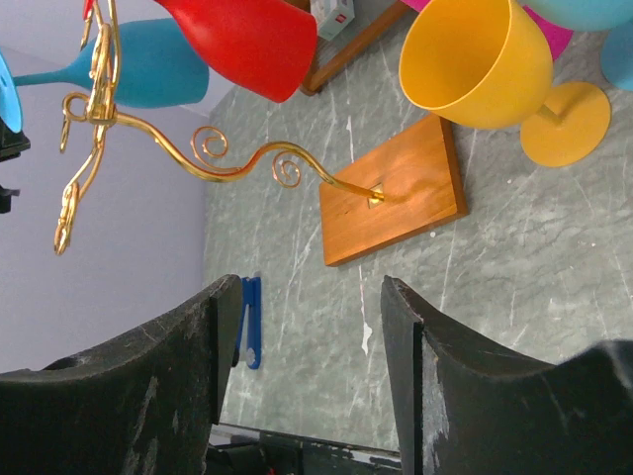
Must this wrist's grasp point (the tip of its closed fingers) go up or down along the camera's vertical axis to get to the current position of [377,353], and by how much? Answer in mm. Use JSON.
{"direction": "down", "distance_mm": 117}

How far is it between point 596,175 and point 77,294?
0.837 m

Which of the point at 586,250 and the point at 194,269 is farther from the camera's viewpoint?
the point at 194,269

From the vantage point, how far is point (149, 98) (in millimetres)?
403

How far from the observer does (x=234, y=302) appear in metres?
0.141

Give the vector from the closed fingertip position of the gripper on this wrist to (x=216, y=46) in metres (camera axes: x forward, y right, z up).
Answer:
(0.191, -0.078, 0.170)

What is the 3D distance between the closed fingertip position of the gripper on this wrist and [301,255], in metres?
0.502

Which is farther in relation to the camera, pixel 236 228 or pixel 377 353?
pixel 236 228

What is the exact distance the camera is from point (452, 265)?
433 millimetres

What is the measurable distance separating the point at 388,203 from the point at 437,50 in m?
0.210

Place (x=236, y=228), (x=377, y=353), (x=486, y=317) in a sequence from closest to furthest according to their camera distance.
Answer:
1. (x=486, y=317)
2. (x=377, y=353)
3. (x=236, y=228)

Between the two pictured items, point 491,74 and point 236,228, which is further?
point 236,228

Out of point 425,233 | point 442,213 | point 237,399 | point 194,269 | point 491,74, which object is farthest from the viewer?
point 194,269

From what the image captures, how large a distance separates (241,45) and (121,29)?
127 millimetres

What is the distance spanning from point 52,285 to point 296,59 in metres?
0.677

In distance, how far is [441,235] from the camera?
449 mm

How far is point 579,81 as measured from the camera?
0.354 metres

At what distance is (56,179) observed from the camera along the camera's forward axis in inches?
33.03

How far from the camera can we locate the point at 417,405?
0.089m

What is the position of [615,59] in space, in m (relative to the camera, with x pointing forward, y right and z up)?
(0.335, 0.241, 0.143)

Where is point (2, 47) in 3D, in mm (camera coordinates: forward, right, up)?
(840, -611, 371)

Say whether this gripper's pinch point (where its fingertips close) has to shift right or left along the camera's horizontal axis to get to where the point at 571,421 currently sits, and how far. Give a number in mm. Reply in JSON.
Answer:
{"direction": "right", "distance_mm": 26}

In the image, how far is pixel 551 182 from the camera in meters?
0.364

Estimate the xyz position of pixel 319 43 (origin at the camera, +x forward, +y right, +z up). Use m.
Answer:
(0.683, 0.006, 0.311)

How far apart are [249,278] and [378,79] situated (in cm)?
38.1

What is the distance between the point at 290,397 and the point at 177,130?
70.1 centimetres

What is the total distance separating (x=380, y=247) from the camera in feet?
1.685
